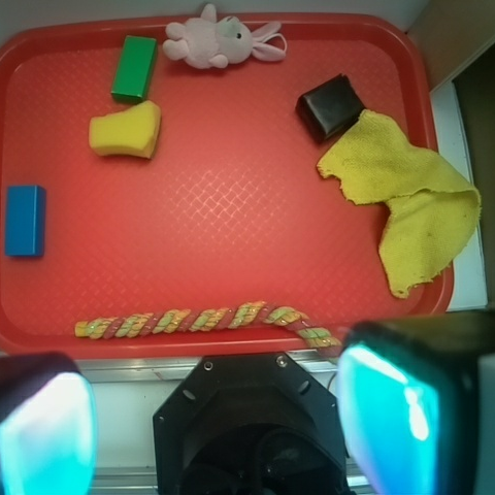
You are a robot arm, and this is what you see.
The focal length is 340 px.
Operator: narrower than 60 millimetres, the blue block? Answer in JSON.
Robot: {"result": true}
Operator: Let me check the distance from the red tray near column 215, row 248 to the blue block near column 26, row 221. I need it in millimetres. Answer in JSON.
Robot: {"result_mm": 167}
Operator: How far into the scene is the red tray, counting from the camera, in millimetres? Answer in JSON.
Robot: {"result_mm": 306}
